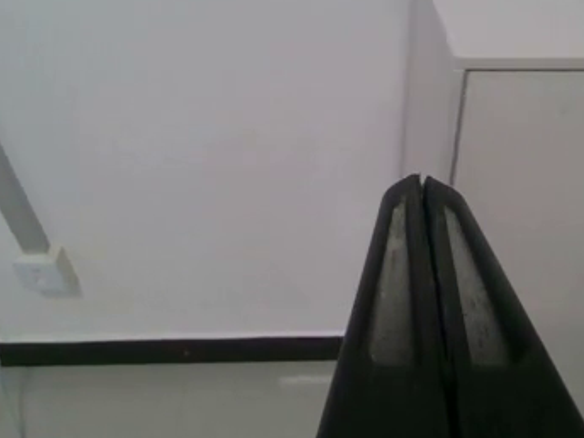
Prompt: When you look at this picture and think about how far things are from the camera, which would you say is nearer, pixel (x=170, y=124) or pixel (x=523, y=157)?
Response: Pixel (x=523, y=157).

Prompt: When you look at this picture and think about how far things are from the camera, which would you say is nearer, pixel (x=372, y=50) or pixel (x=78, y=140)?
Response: Pixel (x=372, y=50).

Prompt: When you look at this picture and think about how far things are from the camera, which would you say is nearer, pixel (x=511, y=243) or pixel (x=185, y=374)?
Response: Pixel (x=511, y=243).

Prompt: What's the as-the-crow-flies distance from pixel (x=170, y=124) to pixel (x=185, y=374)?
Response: Approx. 19.6 in.

